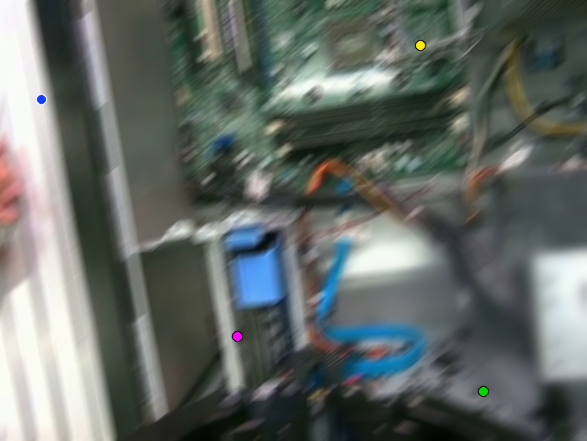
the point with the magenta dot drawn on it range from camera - 20 centimeters
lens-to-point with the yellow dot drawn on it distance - 30 centimeters
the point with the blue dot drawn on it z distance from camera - 36 centimeters
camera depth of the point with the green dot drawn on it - 24 centimeters
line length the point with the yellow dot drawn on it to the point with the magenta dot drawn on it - 27 centimeters
